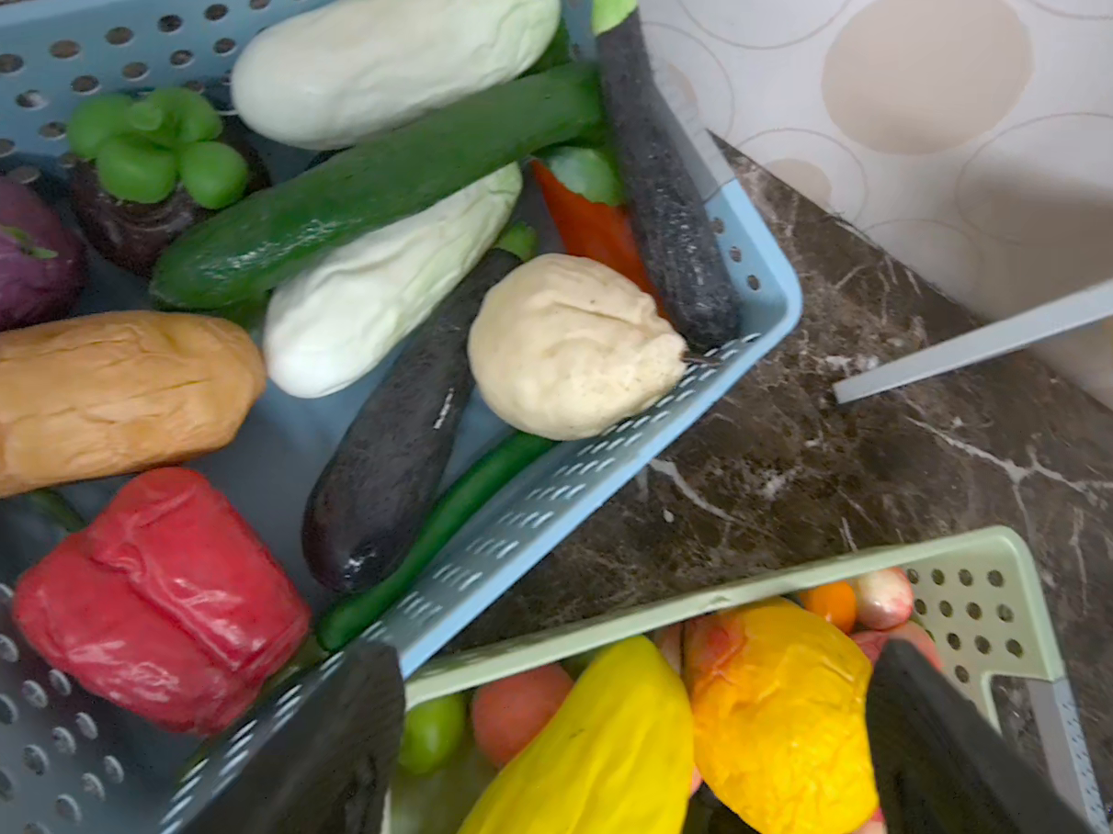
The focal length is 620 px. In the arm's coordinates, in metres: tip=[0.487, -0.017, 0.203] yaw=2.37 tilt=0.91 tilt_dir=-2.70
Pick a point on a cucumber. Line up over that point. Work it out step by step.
Cucumber: pixel (378, 187)
Where the gripper would land: (433, 622)
Offset right in the picture ~ -0.046 m
Offset up in the picture ~ 0.136 m
Picture right, in the arm's axes = (cos(yaw), sin(yaw)) = (cos(2.37), sin(2.37)) = (-0.717, 0.697)
Picture up, in the arm's axes = (-sin(yaw), cos(yaw)) = (-0.697, -0.717)
Move = offset right * picture right + offset up * picture up = -0.046 * (-0.717, 0.697) + 0.136 * (-0.697, -0.717) = (-0.062, -0.130) m
New position = tip + move = (0.487, -0.017) + (-0.062, -0.130) = (0.425, -0.147) m
Distance to move = sqrt((-0.062)**2 + (-0.130)**2) = 0.144 m
Lined up to begin with (within 0.02 m)? 0.144 >= 0.02, so no
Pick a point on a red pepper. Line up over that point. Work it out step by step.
Red pepper: pixel (157, 598)
Where the gripper would land: (433, 622)
Offset right in the picture ~ -0.085 m
Offset up in the picture ~ 0.011 m
Picture right, in the arm's axes = (cos(yaw), sin(yaw)) = (cos(2.37), sin(2.37)) = (-0.717, 0.697)
Picture up, in the arm's axes = (-sin(yaw), cos(yaw)) = (-0.697, -0.717)
Move = offset right * picture right + offset up * picture up = -0.085 * (-0.717, 0.697) + 0.011 * (-0.697, -0.717) = (0.053, -0.067) m
New position = tip + move = (0.487, -0.017) + (0.053, -0.067) = (0.540, -0.084) m
Distance to move = sqrt(0.053**2 + (-0.067)**2) = 0.085 m
Lined up to begin with (within 0.02 m)? 0.085 >= 0.02, so no
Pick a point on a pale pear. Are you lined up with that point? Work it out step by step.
Pale pear: pixel (568, 350)
Where the gripper would land: (433, 622)
Offset right in the picture ~ 0.026 m
Offset up in the picture ~ 0.088 m
Picture right, in the arm's axes = (cos(yaw), sin(yaw)) = (cos(2.37), sin(2.37)) = (-0.717, 0.697)
Picture up, in the arm's axes = (-sin(yaw), cos(yaw)) = (-0.697, -0.717)
Move = offset right * picture right + offset up * picture up = 0.026 * (-0.717, 0.697) + 0.088 * (-0.697, -0.717) = (-0.080, -0.045) m
New position = tip + move = (0.487, -0.017) + (-0.080, -0.045) = (0.407, -0.062) m
Distance to move = sqrt((-0.080)**2 + (-0.045)**2) = 0.092 m
Lined up (within 0.02 m)? 0.092 >= 0.02, so no
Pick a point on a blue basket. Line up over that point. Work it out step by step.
Blue basket: pixel (759, 311)
Where the gripper would land: (433, 622)
Offset right in the picture ~ 0.119 m
Offset up in the picture ~ 0.121 m
Picture right, in the arm's axes = (cos(yaw), sin(yaw)) = (cos(2.37), sin(2.37)) = (-0.717, 0.697)
Picture up, in the arm's axes = (-sin(yaw), cos(yaw)) = (-0.697, -0.717)
Move = offset right * picture right + offset up * picture up = 0.119 * (-0.717, 0.697) + 0.121 * (-0.697, -0.717) = (-0.170, -0.004) m
New position = tip + move = (0.487, -0.017) + (-0.170, -0.004) = (0.317, -0.021) m
Distance to move = sqrt((-0.170)**2 + (-0.004)**2) = 0.170 m
Lined up to begin with (within 0.02 m)? 0.170 >= 0.02, so no
